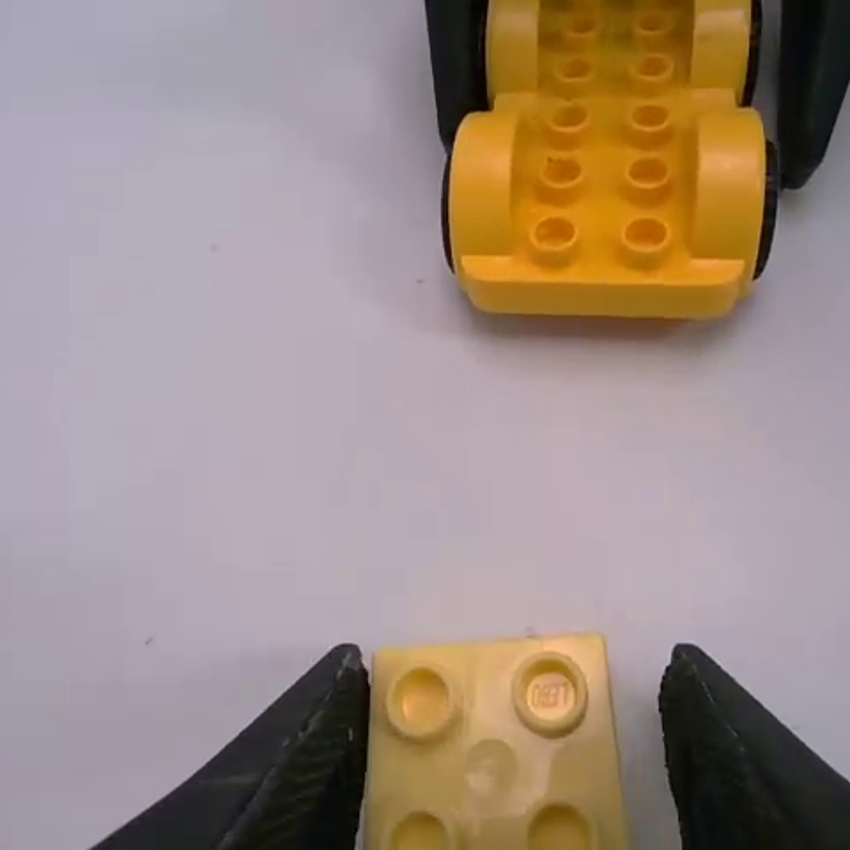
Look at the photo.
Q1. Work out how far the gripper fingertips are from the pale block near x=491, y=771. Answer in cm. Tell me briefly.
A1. The straight-line distance between the gripper tips and the pale block near x=491, y=771 is 1.3 centimeters.

